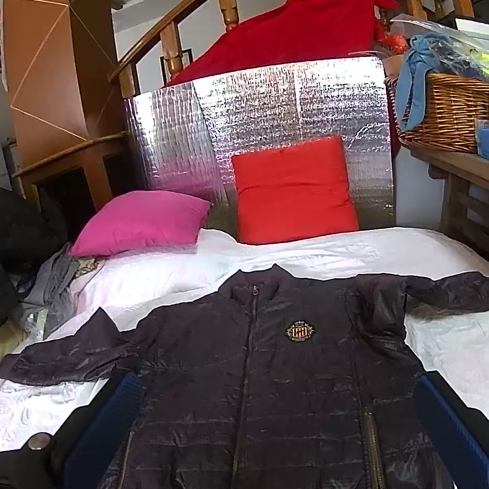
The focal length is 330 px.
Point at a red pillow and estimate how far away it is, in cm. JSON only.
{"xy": [293, 191], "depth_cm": 108.7}
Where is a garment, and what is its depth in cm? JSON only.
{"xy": [275, 460], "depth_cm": 35.9}
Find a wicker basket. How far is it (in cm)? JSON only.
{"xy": [456, 102], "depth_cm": 65.4}
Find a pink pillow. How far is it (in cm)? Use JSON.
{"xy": [137, 220], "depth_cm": 85.3}
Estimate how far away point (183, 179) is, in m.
1.227
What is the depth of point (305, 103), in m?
1.073
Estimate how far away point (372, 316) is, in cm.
53.2
